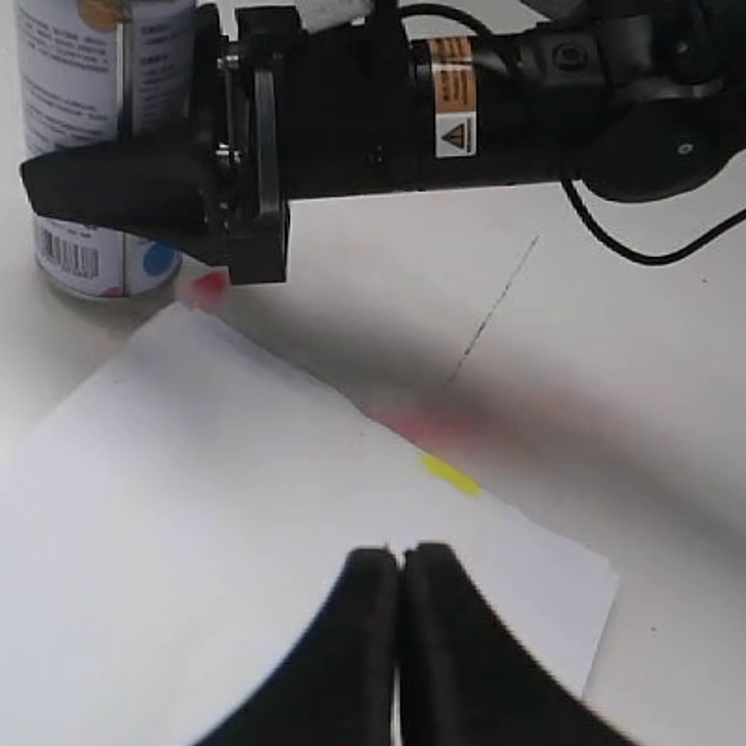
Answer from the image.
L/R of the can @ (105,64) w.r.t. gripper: left
